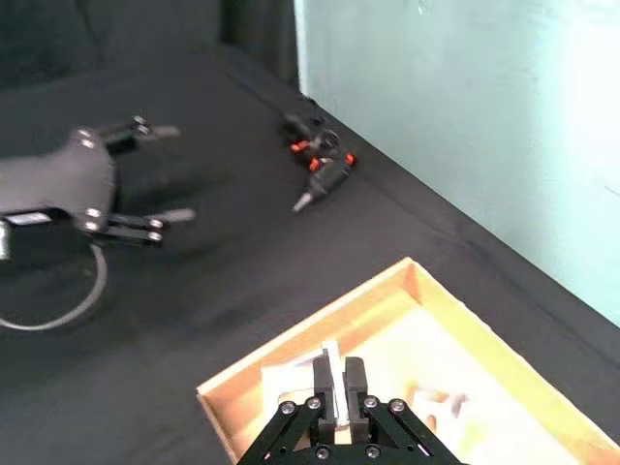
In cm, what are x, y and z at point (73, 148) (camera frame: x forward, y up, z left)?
(27.8, 6.2, 17.3)

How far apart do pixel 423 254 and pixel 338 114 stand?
0.703 metres

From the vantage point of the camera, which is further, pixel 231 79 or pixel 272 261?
pixel 231 79

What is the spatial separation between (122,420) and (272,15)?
2.910 feet

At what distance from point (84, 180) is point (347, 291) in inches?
9.15

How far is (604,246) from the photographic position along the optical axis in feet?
1.912

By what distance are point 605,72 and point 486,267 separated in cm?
33.7

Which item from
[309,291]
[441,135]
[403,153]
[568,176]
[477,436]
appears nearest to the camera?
[477,436]

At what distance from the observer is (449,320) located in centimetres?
32.2

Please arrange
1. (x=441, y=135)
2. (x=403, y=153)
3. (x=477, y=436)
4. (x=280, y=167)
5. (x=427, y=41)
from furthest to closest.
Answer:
(x=403, y=153)
(x=441, y=135)
(x=427, y=41)
(x=280, y=167)
(x=477, y=436)

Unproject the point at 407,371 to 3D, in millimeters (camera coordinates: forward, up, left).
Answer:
(307, -112, -79)

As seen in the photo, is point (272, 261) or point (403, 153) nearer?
point (272, 261)

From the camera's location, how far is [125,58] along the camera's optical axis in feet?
2.335

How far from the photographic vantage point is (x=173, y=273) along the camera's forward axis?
1.176 ft

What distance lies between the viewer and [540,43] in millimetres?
536

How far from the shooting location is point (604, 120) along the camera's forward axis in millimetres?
511

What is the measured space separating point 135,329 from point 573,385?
1.191ft

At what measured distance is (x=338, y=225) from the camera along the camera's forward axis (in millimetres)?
410

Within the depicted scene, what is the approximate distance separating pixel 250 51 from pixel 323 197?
0.620m

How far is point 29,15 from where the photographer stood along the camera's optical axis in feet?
1.968

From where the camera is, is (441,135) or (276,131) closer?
(276,131)

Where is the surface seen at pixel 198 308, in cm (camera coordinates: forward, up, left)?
(33.6, -6.6, 9.8)

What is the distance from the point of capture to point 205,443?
266mm
